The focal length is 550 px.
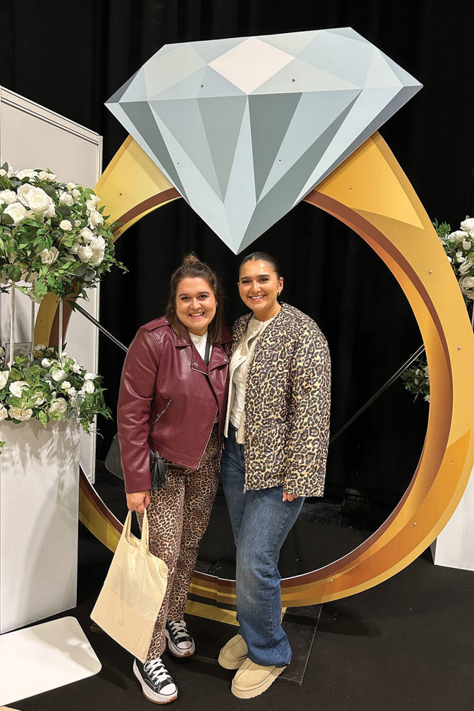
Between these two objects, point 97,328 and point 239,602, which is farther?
point 97,328

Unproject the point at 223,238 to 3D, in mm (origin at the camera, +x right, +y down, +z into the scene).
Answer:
(-46, -405, 1894)

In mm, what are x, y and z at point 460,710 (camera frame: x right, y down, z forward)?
(733, 1166, 1806)

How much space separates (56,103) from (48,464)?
237cm

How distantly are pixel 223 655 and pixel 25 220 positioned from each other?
65.1 inches

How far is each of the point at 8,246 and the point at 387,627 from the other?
204 centimetres

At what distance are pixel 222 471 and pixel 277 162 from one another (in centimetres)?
108

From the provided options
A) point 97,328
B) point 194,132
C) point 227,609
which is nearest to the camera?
point 194,132

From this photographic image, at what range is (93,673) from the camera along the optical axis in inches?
75.1

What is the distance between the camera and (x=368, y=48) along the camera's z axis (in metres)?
1.75

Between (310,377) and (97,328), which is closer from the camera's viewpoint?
(310,377)

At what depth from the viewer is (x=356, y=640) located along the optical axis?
2.15 m

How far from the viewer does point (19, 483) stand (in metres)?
2.06

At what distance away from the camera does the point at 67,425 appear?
7.09ft

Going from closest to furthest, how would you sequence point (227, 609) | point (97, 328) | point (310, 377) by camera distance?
1. point (310, 377)
2. point (227, 609)
3. point (97, 328)

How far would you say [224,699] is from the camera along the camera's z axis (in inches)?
71.5

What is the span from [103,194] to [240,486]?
122cm

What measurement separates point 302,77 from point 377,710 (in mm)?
2078

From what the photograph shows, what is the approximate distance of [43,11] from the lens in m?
3.33

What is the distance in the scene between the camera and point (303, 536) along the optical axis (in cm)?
290

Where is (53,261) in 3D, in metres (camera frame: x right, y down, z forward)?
(-0.63, -0.32, 1.89)

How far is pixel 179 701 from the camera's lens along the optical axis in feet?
5.91
